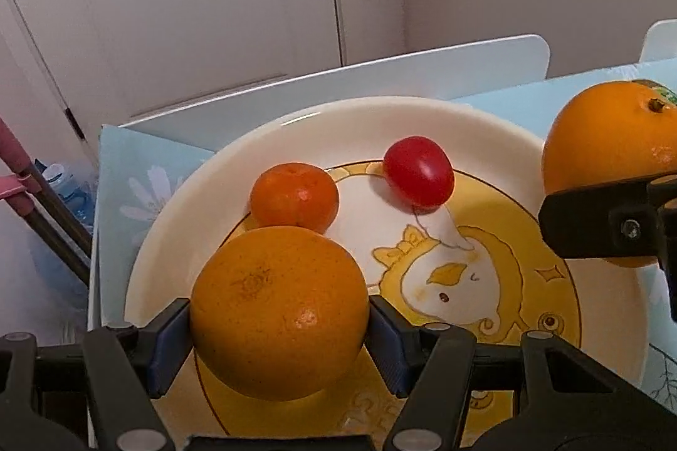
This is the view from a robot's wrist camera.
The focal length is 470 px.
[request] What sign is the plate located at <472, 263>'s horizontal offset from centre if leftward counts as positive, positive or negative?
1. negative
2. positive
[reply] 1
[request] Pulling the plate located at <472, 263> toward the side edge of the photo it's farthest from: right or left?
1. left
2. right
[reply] 1
